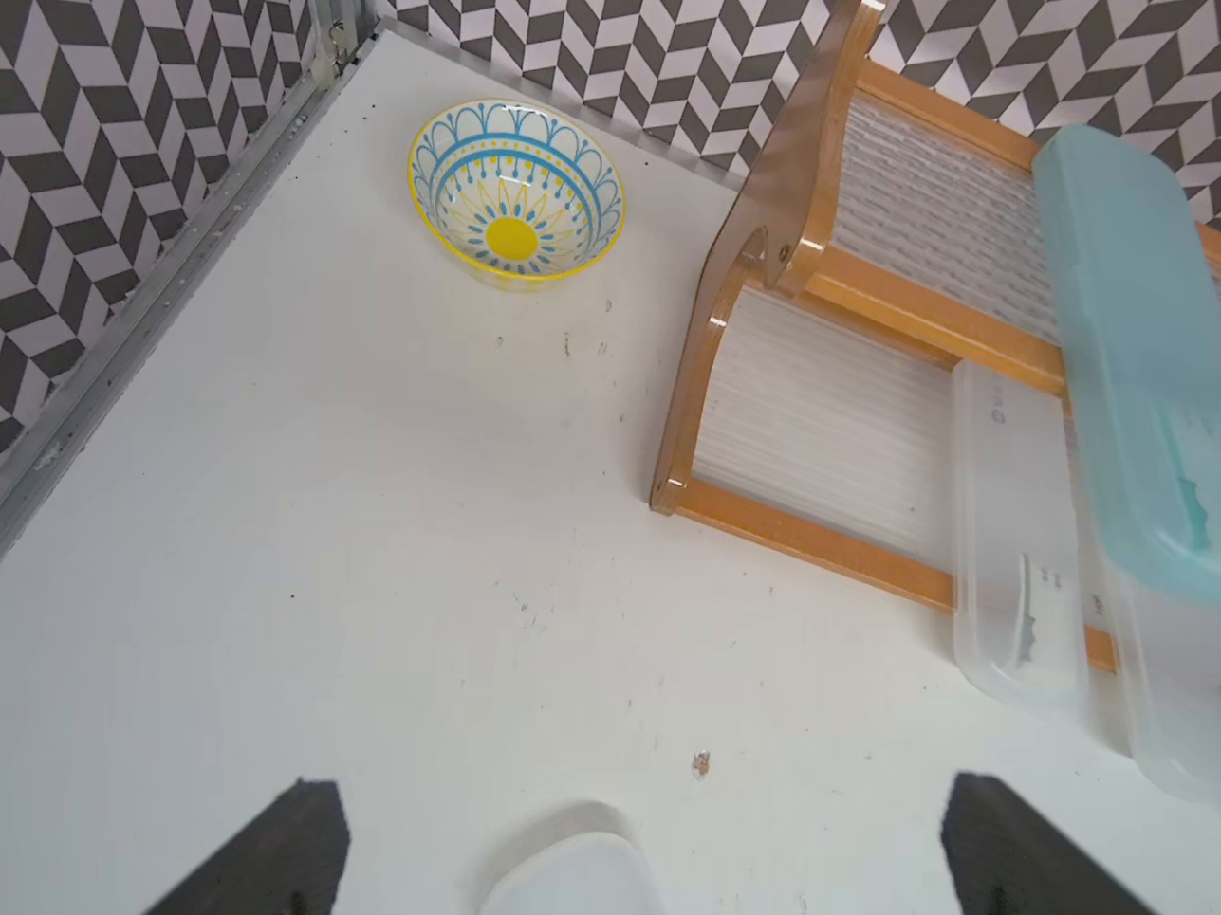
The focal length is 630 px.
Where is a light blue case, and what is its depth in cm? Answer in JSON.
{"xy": [1181, 494], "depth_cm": 22.9}
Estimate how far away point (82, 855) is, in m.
0.25
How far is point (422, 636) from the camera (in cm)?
31.2
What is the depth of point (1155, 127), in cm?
41.7
